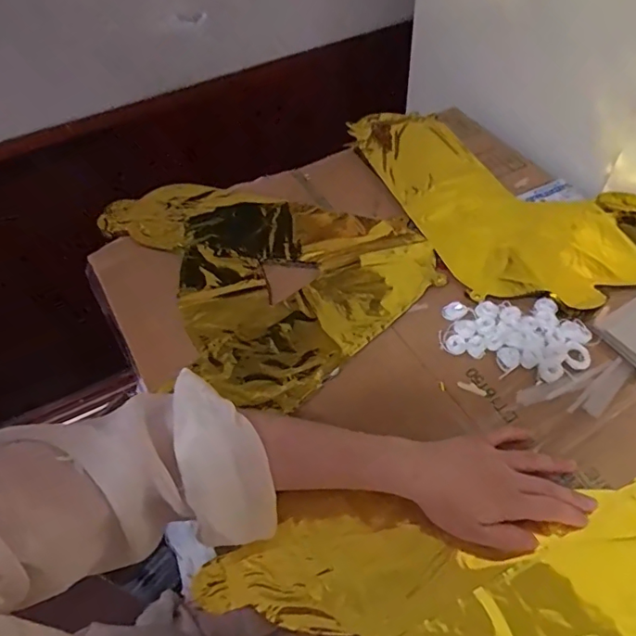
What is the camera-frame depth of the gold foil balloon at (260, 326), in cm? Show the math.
Opposite edges: (102, 234), (421, 234)
Real span across the line of sight ≈ 37.4 cm
Span in the image = 421 - 102 = 319 px
Focal length ≈ 530 px
Depth = focal length · real span / span in the image = 530 · 37.4 / 319 = 62.1 cm
